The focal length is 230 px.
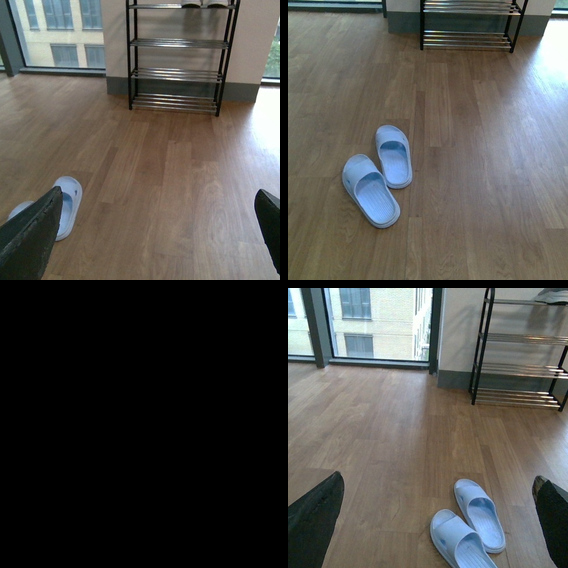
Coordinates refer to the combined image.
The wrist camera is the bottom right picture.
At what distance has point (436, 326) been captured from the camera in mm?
1577

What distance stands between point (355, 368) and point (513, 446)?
1308 millimetres

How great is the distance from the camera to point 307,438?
95.4 cm

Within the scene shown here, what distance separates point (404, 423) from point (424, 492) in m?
0.429

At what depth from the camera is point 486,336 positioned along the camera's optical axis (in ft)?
3.922

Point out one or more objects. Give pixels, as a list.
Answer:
- rack (529, 352)

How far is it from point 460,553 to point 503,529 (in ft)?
0.538

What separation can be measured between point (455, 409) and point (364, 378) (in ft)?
2.327

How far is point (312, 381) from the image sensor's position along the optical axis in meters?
1.496

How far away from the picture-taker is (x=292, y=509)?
0.071 metres

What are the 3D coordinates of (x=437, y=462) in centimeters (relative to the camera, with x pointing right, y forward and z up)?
(3.3, 86.6, -12.9)

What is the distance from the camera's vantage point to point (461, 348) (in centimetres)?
135.3

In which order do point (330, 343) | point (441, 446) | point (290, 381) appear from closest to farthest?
point (441, 446), point (290, 381), point (330, 343)

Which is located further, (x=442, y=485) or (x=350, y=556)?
(x=442, y=485)

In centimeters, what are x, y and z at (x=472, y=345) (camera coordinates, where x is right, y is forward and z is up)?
(25.3, 134.3, 47.0)

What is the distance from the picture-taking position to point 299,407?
1.179 meters

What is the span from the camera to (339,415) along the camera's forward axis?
113.2 centimetres

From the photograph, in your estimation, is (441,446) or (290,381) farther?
(290,381)
